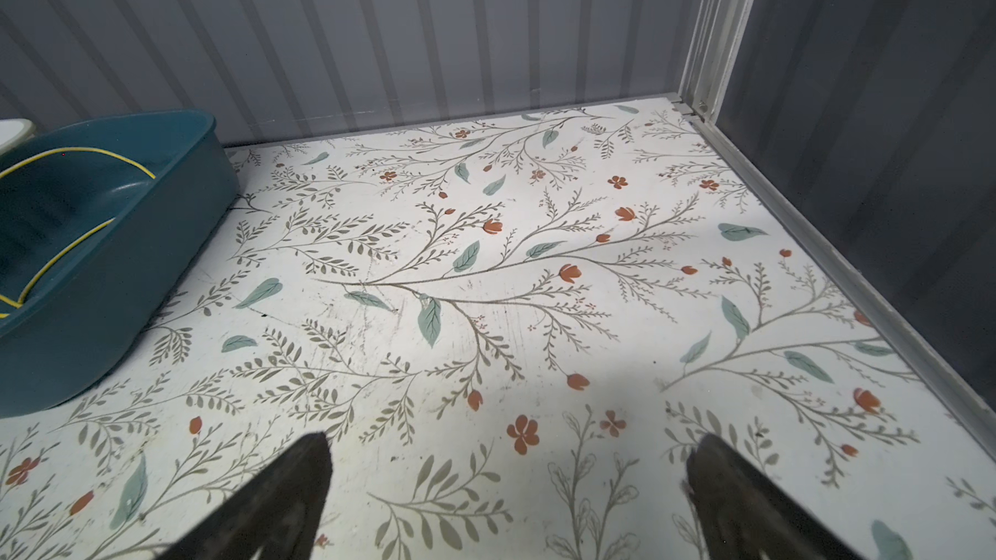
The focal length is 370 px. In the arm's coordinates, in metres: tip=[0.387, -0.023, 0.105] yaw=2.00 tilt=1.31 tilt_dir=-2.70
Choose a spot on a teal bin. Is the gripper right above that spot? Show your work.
Teal bin: pixel (90, 302)
Where the gripper would land: (519, 547)
Gap right in the picture: about -0.238 m
Gap up in the picture: about 0.101 m
Picture right, in the arm's axes = (cos(yaw), sin(yaw)) = (cos(2.00), sin(2.00)) = (-0.416, 0.909)
Picture up, in the arm's axes = (-sin(yaw), cos(yaw)) = (-0.909, -0.416)
Move = gap right * picture right + gap up * picture up = -0.238 * (-0.416, 0.909) + 0.101 * (-0.909, -0.416) = (0.007, -0.258) m
Goal = tip + move = (0.387, -0.023) + (0.007, -0.258) = (0.394, -0.281) m
Distance to move = sqrt(0.007^2 + (-0.258)^2) = 0.258 m
Lined up (within 0.02 m)? 0.258 >= 0.02, so no
